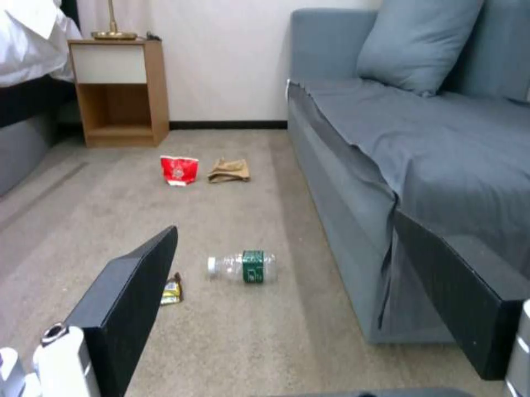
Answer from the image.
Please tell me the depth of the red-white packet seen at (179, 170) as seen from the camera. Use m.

1.18m

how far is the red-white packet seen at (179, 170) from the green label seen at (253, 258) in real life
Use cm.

63cm

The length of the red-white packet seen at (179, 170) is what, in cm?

15cm

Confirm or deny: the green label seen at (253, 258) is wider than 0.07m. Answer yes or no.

no

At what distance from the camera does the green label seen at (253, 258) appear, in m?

0.69m

